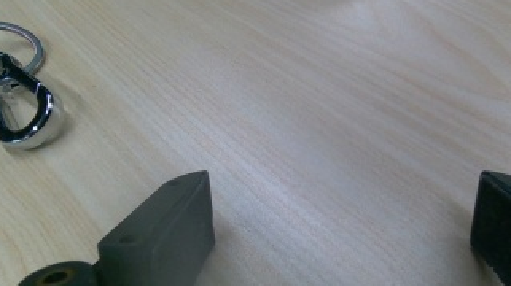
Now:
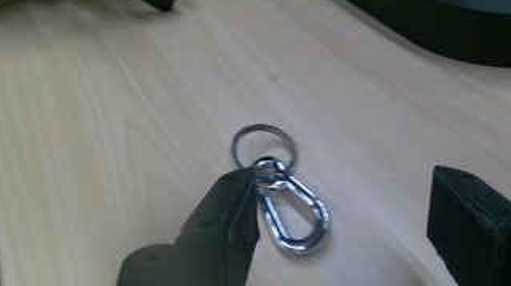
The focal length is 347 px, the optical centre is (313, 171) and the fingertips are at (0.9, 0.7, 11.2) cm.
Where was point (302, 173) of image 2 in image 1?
[47, 71]
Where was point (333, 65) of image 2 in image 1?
out of view
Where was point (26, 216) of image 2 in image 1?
out of view
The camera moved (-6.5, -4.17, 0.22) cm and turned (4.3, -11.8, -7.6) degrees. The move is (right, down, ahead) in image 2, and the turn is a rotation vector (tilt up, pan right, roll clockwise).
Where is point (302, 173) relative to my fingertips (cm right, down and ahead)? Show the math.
Match in image 1: (47, 71)
Lens distortion: small
With the camera's turn undone = (47, 71) rotated by (-4.3, 11.8, 7.6) degrees = (161, 83)
Shift in x = 161 - 302 = -141 px
Pixels from centre = 161 - 313 = -152 px
Depth = (focal length * move right - pixels from centre * move ahead) / shift = (347 * (-6.5) - (-152) * 0.22) / (-141) = (-2255.5 - (-33.44)) / (-141) = -2222.06 / (-141) = 15.8 cm
Right of the camera = (x - centre x) * depth / focal length = (302 - 313) * 15.8 / 347 = -0.5 cm
Down from the camera = (y - centre y) * depth / focal length = (173 - 171) * 15.8 / 347 = 0.1 cm
From the fingertips = (right, down, depth) - fingertips = (-0.5, 0.1, 15.8) - (0.9, 0.7, 11.2) = (-1.4, -0.6, 4.6) cm
Between the fingers? no
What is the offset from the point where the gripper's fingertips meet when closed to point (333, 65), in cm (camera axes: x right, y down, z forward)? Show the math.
Match in image 1: out of view, so can't triangulate
Estimated depth: about 19.5 cm
Right of the camera = (x - centre x) * depth / focal length = (333 - 313) * 19.5 / 347 = 1.1 cm
Down from the camera = (y - centre y) * depth / focal length = (65 - 171) * 19.5 / 347 = -6.0 cm
From the fingertips = (right, down, depth) - fingertips = (1.1, -6.0, 19.5) - (0.9, 0.7, 11.2) = (0.2, -6.7, 8.3) cm
Between the fingers? no
